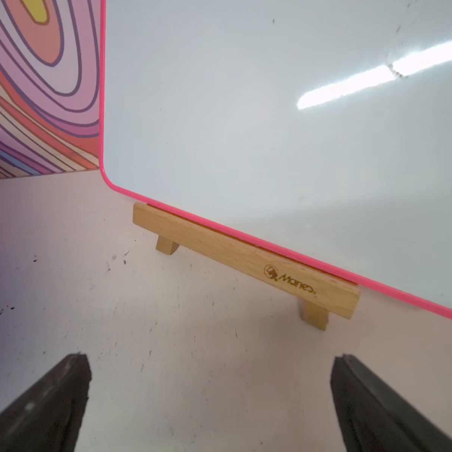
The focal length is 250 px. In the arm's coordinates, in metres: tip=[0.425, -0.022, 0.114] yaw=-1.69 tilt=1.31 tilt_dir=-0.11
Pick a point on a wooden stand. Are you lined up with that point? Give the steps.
Wooden stand: pixel (326, 294)
Where the gripper would land if lowered straight down: (221, 436)
Offset right in the picture: about 0.070 m
Offset up in the picture: about 0.061 m
Picture right, in the arm's axes = (cos(yaw), sin(yaw)) = (cos(-1.69), sin(-1.69)) = (-0.119, -0.993)
Picture up, in the arm's axes = (-sin(yaw), cos(yaw)) = (0.993, -0.119)
Move = offset right * picture right + offset up * picture up = 0.070 * (-0.119, -0.993) + 0.061 * (0.993, -0.119) = (0.052, -0.077) m
Goal = tip + move = (0.425, -0.022) + (0.052, -0.077) = (0.477, -0.099) m
Distance to move = sqrt(0.052^2 + (-0.077)^2) = 0.093 m
Lined up (within 0.02 m)? 0.093 >= 0.02, so no
